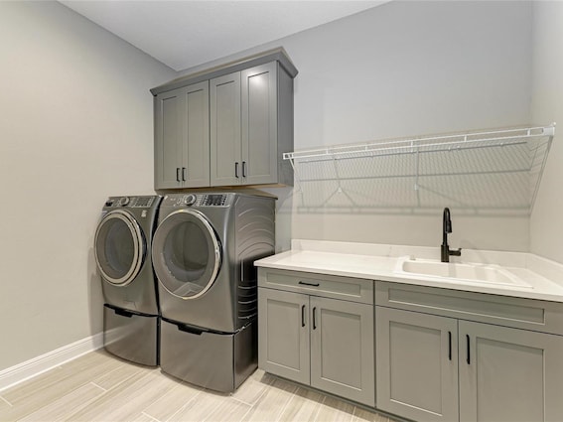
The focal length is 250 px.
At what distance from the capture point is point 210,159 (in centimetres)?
235

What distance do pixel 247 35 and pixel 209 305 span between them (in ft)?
7.66

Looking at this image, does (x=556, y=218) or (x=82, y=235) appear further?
(x=82, y=235)

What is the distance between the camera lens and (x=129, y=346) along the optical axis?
80.8 inches

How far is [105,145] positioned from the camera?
7.69 feet

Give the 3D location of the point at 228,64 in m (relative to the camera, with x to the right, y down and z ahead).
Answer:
(-0.44, -1.25, 2.18)

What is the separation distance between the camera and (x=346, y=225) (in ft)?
6.77

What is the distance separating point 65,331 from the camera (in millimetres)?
2076

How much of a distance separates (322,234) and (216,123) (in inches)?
53.3

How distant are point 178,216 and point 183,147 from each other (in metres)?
0.99

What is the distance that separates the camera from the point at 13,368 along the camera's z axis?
71.3 inches

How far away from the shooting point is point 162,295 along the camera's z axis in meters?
1.93

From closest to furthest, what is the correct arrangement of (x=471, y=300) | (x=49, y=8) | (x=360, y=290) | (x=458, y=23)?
(x=471, y=300)
(x=360, y=290)
(x=458, y=23)
(x=49, y=8)

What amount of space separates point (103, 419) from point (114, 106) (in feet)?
7.83

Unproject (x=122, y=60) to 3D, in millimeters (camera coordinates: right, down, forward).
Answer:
(-1484, -1419, 2463)

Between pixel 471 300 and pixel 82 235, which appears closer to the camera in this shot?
pixel 471 300

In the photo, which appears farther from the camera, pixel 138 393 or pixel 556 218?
pixel 138 393

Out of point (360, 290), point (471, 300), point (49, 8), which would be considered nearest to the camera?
point (471, 300)

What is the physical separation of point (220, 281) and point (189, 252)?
410 mm

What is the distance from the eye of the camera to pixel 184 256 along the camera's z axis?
1.94 meters

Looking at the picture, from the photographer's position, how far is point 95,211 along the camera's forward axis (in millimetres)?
2269

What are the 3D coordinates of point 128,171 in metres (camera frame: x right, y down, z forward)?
(-1.46, -0.38, 2.52)

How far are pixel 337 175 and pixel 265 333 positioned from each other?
1.32 meters
